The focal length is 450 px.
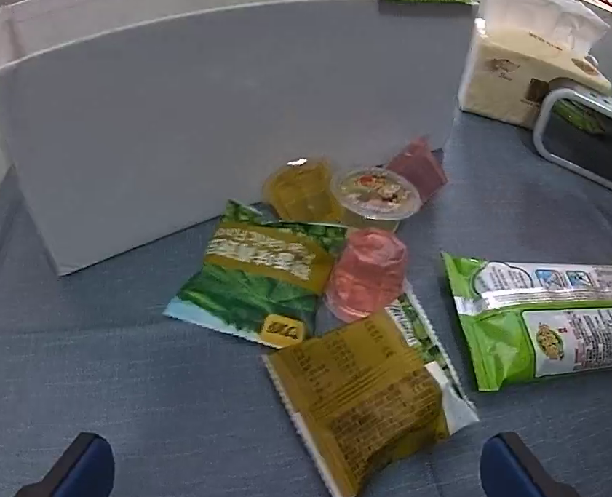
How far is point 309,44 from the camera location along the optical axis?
21.1cm

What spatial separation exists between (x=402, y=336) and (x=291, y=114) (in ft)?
0.430

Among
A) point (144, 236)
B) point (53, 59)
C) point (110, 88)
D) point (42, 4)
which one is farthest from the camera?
point (42, 4)

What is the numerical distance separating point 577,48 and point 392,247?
0.334 metres

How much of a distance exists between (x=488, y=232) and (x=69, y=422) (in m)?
0.252

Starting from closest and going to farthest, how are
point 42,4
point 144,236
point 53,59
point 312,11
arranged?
point 53,59 < point 312,11 < point 144,236 < point 42,4

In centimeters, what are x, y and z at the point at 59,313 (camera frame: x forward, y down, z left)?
(19.9, 3.0, 12.4)

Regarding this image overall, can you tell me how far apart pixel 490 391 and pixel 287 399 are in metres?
0.089

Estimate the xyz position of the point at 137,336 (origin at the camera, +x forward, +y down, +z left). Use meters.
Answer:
(0.193, 0.039, 0.077)

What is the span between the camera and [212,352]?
0.624ft

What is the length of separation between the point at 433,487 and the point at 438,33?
9.86 inches

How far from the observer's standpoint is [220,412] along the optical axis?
0.170 m

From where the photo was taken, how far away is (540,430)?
0.169 metres

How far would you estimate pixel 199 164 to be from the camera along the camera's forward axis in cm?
22.3

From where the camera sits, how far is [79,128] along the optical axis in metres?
0.173

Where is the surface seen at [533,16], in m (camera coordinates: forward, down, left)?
(0.332, -0.219, -0.205)

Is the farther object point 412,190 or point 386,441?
point 412,190

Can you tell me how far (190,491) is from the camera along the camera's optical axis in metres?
0.145

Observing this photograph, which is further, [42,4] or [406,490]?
[42,4]

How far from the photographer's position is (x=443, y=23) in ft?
0.807

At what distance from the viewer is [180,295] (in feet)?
0.675

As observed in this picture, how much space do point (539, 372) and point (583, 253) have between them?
0.405 ft
